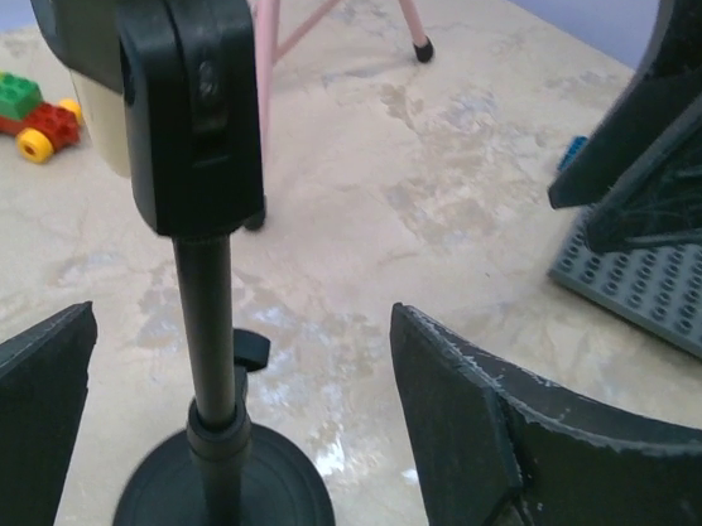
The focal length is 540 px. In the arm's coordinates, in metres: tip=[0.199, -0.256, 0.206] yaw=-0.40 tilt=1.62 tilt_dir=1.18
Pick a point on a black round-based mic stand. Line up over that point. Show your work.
Black round-based mic stand: at (227, 476)
Going straight down, the gripper lands at: (241, 396)
Gap right in the picture ≈ -0.004 m
Gap up in the picture ≈ -0.014 m
Picture right, in the arm's axes = (cos(yaw), sin(yaw)) = (cos(-0.40), sin(-0.40)) = (0.921, -0.389)
Picture up, in the arm's axes = (-sin(yaw), cos(yaw)) = (0.389, 0.921)
Move = gap right × picture right + gap up × picture up = -0.004 × (0.921, -0.389) + (-0.014) × (0.389, 0.921) = (-0.009, -0.011) m
Target = tip + move = (0.199, -0.256) + (-0.009, -0.011) = (0.190, -0.267) m
Distance to move = √((-0.009)² + (-0.011)²) = 0.014 m
Lined up already (within 0.02 m)? 0.014 < 0.02, so yes
